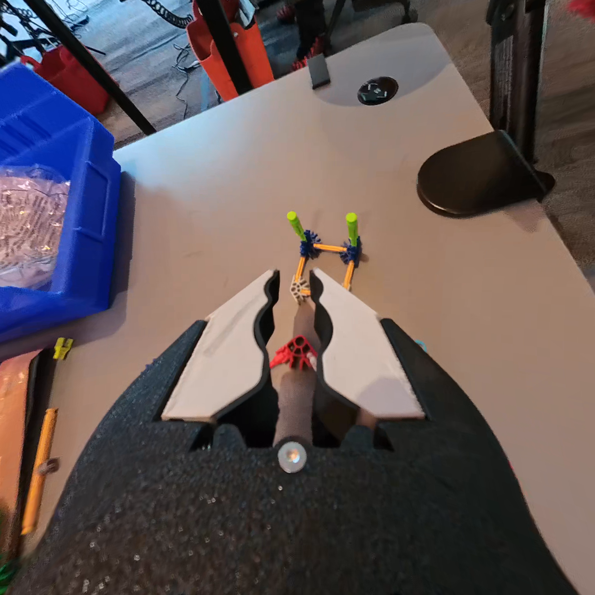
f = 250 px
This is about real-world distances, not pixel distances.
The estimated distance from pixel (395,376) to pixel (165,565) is 63 millimetres.
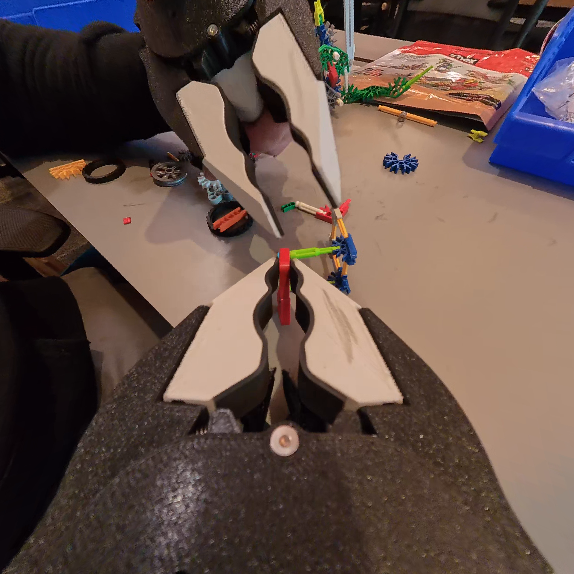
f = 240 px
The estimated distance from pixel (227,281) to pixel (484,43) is 1556 millimetres.
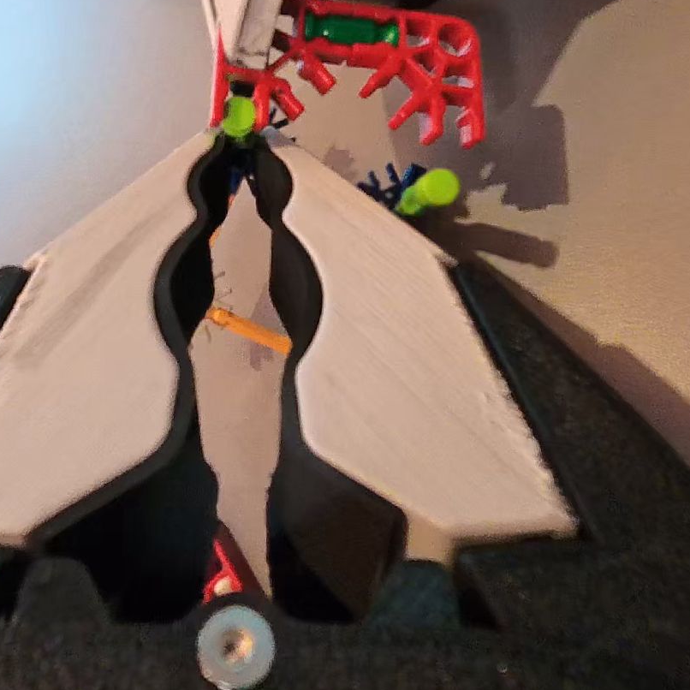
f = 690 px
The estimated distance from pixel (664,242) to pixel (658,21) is 48 millimetres.
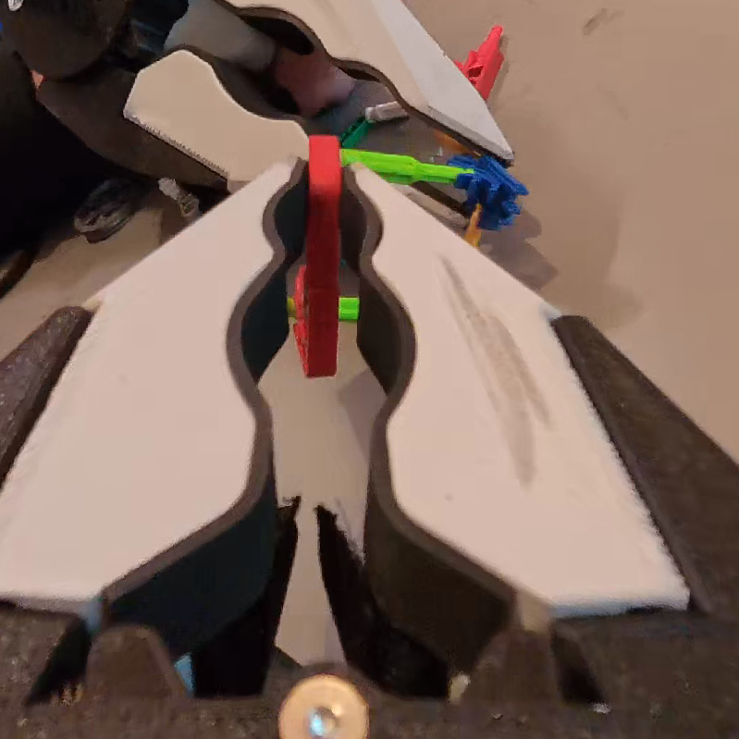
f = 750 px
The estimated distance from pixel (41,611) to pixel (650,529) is 55 millimetres.
